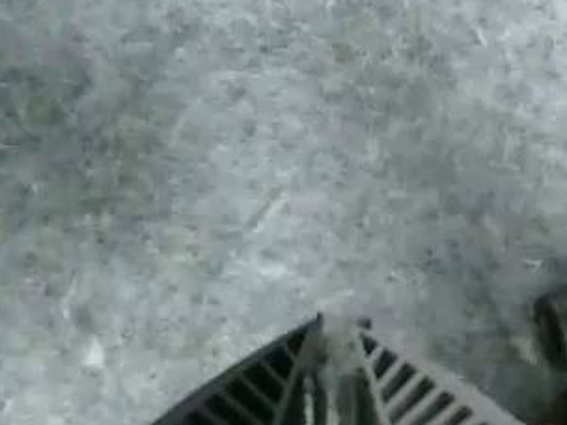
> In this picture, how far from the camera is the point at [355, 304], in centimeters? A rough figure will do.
Roughly 19 cm.
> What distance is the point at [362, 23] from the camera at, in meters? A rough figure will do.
Looks like 0.20 m.
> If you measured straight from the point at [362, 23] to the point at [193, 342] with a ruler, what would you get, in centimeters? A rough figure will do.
That's roughly 9 cm.
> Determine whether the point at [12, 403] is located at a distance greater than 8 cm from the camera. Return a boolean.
true
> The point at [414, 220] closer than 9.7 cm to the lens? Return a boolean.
false
